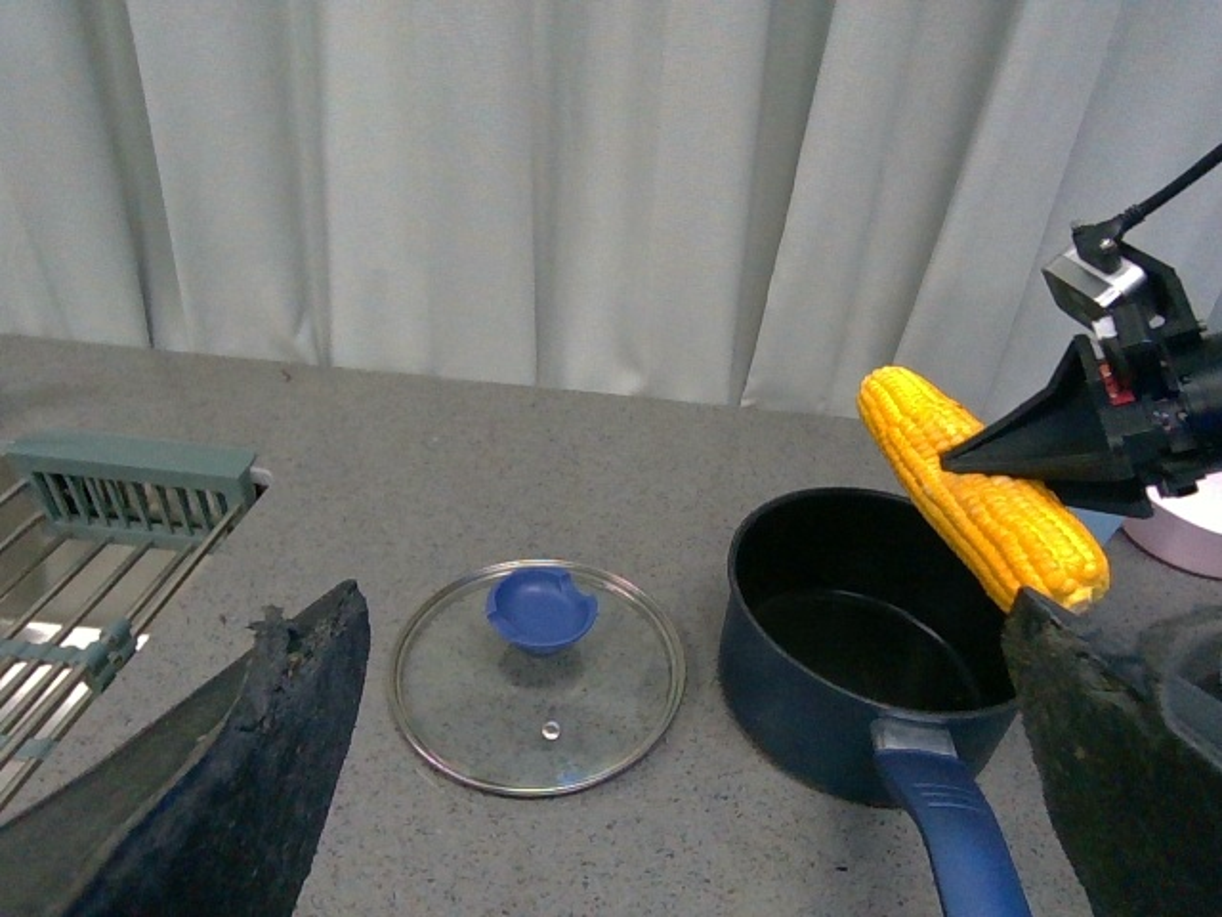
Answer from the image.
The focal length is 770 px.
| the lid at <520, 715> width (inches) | 6.6 |
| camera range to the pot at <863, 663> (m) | 0.458 |
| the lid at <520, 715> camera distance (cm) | 41.8 |
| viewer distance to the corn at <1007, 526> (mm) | 300 |
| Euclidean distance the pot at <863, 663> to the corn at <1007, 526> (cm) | 18.4 |
